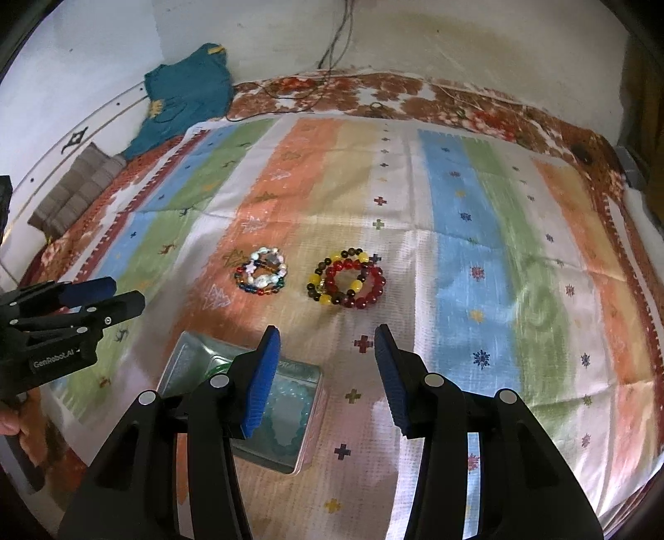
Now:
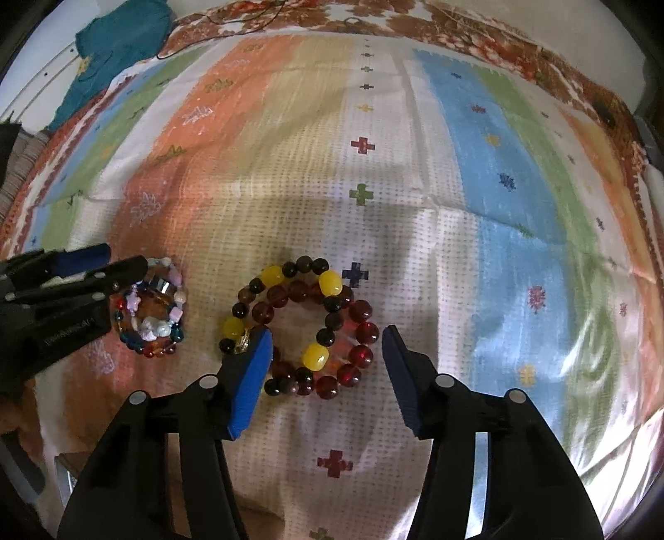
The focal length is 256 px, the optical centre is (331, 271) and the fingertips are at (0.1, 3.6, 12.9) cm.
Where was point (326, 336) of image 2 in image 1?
[361, 277]
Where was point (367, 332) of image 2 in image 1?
[380, 280]
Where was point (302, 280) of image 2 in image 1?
[350, 258]
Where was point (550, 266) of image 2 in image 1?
[491, 259]
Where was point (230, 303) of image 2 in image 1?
[313, 269]
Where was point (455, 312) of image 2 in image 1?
[425, 277]
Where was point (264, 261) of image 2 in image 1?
[331, 252]
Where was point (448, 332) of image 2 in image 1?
[421, 285]
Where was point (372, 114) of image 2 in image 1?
[386, 183]
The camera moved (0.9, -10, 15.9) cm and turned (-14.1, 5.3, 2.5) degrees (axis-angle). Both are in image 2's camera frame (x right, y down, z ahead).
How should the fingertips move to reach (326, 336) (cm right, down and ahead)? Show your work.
Match in image 1: (361, 277)
Lens distortion: small
Without the rotation = (361, 277) rotated by (14.1, -5.3, -2.5) degrees = (336, 212)
Parallax in y = 212 − 336 = -124 px
Pixels from centre = 212 − 271 = -59 px
Depth = (focal length × move down − pixels from centre × move ahead) / parallax = (256 × (-10) − (-59) × 15.9) / (-124) = (-2560 − (-938.1)) / (-124) = -1621.9 / (-124) = 13.1 cm
Right of the camera = (x − centre x) × depth / focal length = (326 − 331) × 13.1 / 256 = -0.3 cm
Down from the camera = (y − centre y) × depth / focal length = (336 − 271) × 13.1 / 256 = 3.3 cm
Offset = (right, down, depth) − fingertips = (-0.3, 3.3, 13.1) − (0.1, 3.6, 12.9) = (-0.4, -0.3, 0.2) cm
If I closed now, would that point be between the fingertips? yes
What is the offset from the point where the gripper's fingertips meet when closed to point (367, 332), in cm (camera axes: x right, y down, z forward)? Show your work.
Match in image 1: (380, 280)
Lens distortion: small
Without the rotation = (380, 280) rotated by (14.1, -5.3, -2.5) degrees = (355, 215)
Parallax in y = 215 − 332 = -117 px
Pixels from centre = 215 − 271 = -56 px
Depth = (focal length × move down − pixels from centre × move ahead) / parallax = (256 × (-10) − (-56) × 15.9) / (-117) = (-2560 − (-890.4)) / (-117) = -1669.6 / (-117) = 14.3 cm
Right of the camera = (x − centre x) × depth / focal length = (367 − 331) × 14.3 / 256 = 2.0 cm
Down from the camera = (y − centre y) × depth / focal length = (332 − 271) × 14.3 / 256 = 3.4 cm
Offset = (right, down, depth) − fingertips = (2.0, 3.4, 14.3) − (0.1, 3.6, 12.9) = (1.9, -0.2, 1.4) cm
If I closed now, would that point be between the fingertips? maybe
